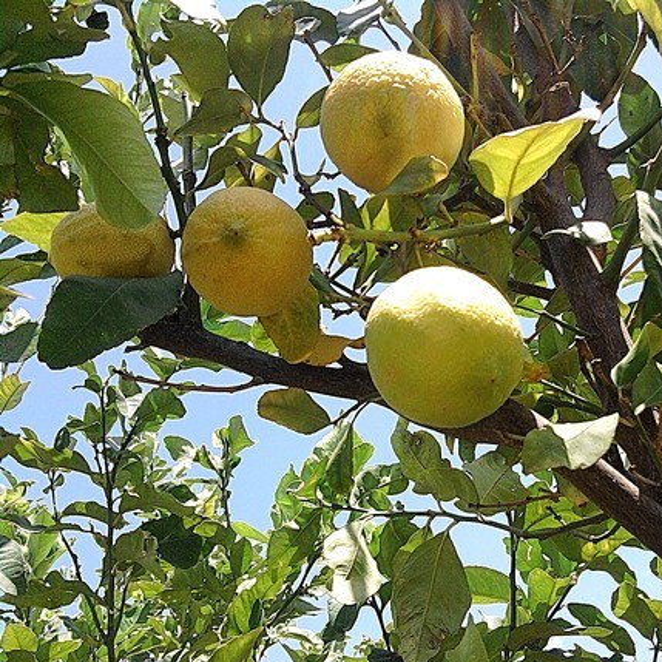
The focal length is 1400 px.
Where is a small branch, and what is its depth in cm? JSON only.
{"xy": [189, 385], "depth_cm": 76.7}
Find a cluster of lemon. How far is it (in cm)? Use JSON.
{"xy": [272, 250], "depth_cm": 68.3}
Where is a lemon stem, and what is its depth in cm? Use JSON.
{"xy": [408, 235], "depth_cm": 68.5}
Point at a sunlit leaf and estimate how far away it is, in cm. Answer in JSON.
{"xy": [525, 155], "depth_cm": 64.7}
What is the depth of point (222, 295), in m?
0.690
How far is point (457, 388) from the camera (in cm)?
61.5
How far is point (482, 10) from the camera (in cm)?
97.4
